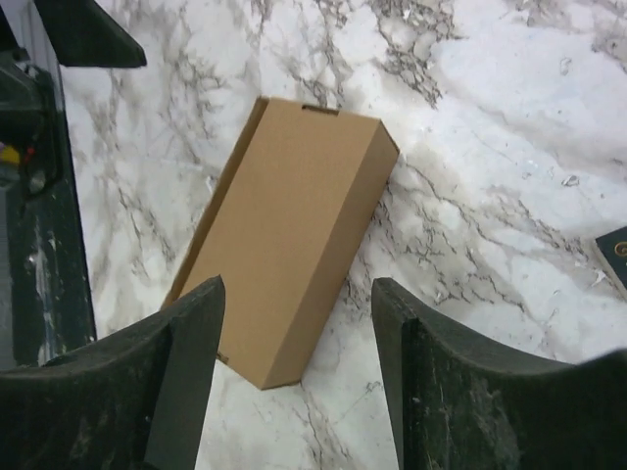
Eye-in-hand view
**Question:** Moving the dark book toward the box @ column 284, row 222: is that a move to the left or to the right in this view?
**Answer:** left

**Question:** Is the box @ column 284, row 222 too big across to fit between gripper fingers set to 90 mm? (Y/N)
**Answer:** Y

